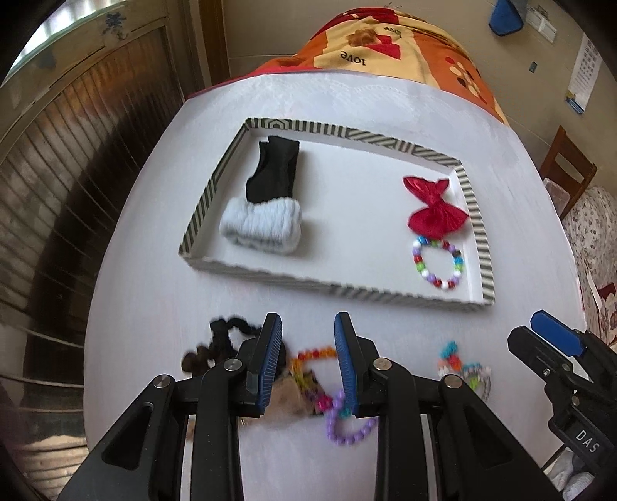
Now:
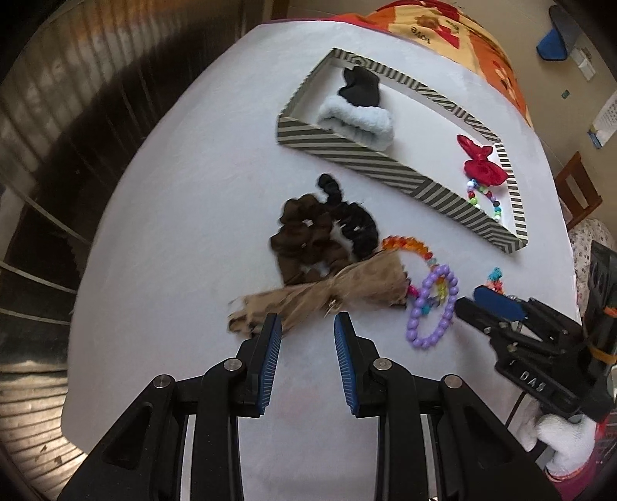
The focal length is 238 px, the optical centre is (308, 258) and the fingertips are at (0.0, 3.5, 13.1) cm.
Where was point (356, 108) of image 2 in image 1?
[253, 213]
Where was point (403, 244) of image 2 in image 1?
[316, 356]
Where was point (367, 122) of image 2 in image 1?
[262, 232]
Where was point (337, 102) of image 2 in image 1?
[231, 216]
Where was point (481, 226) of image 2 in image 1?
[424, 304]
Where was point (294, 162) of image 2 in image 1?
[208, 289]
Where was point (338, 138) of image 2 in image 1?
[233, 267]
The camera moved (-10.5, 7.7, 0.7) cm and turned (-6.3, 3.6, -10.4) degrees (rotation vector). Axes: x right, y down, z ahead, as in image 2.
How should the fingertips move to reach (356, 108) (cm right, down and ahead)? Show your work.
In image 1: (253, 213)
Lens distortion: too large to triangulate
Estimated depth: about 19.8 cm
Right of the camera: about 4.7 cm
Down from the camera: about -14.9 cm
From the fingertips = (right, down, depth) - fingertips = (4.7, -14.9, 19.8) - (0.0, 3.5, 13.1) = (4.7, -18.4, 6.7) cm
Is that point where the fingertips would close? no
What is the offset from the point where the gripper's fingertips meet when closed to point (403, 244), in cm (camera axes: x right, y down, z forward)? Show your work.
In image 1: (316, 356)
Lens distortion: small
With the camera's turn undone = (316, 356) rotated by (6.3, -3.6, 10.4) degrees = (286, 325)
Shift in x = 286 - 403 = -117 px
Pixels from centre = 286 - 308 = -22 px
Depth = (focal length * move right - pixels from centre * move ahead) / shift = (238 * (-10.5) - (-22) * 0.7) / (-117) = (-2499 - (-15.4)) / (-117) = -2483.6 / (-117) = 21.2 cm
Right of the camera: about 9.0 cm
Down from the camera: about -1.3 cm
From the fingertips = (right, down, depth) - fingertips = (9.0, -1.3, 21.2) - (0.0, 3.5, 13.1) = (9.0, -4.8, 8.1) cm
Is that point where the fingertips would close? no
